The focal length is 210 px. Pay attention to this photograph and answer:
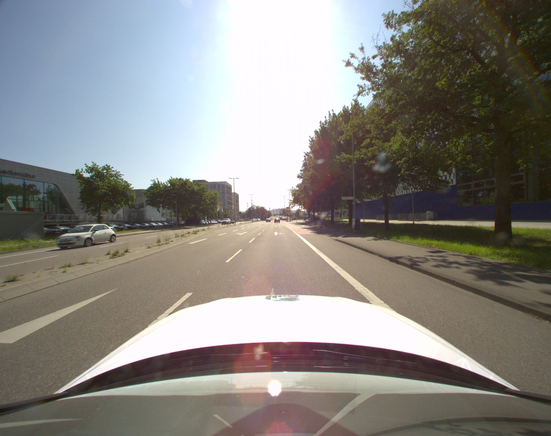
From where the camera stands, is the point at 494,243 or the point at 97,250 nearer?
the point at 494,243

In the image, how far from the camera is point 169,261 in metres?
7.39

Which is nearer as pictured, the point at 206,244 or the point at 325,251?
the point at 325,251

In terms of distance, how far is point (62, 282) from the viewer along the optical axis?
16.5 ft

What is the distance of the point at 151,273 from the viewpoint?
587cm

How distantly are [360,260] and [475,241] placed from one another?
24.9 ft

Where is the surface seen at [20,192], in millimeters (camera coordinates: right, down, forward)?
(-55500, -5052, 44124)

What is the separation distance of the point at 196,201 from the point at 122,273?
43066 millimetres

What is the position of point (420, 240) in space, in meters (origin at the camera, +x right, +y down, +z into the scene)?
(6.61, 1.11, 9.67)

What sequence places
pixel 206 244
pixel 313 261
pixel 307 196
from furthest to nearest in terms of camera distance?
pixel 307 196 > pixel 206 244 > pixel 313 261

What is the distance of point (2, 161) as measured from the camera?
30767 mm

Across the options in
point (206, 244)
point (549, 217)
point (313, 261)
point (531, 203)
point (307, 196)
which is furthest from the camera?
point (307, 196)

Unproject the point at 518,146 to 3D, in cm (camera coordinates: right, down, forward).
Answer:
(1197, -346, 1031)

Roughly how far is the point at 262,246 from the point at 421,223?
79.1 feet

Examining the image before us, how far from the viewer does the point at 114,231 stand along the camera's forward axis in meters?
16.3

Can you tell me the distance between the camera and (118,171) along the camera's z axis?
91.0ft

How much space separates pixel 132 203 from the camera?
27.6 m

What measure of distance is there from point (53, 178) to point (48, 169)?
154 cm

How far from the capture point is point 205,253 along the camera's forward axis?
9.29 m

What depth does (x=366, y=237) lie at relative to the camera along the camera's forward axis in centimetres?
1374

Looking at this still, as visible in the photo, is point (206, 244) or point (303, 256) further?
point (206, 244)

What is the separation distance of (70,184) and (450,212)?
66.8 metres

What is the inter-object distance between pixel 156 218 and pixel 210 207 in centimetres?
2219
